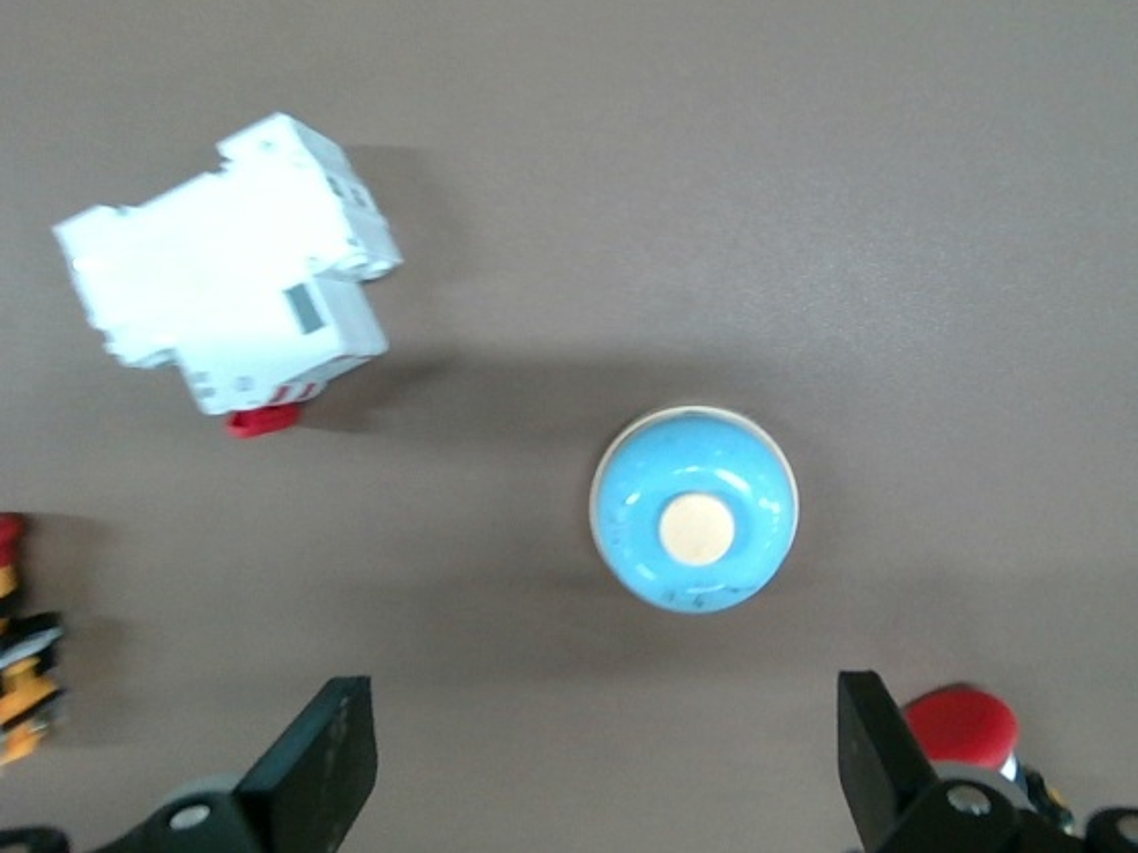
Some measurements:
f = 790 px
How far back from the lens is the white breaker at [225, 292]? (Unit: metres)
It's about 0.218 m away.
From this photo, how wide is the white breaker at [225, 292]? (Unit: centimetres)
Best guess: 8.4 cm.
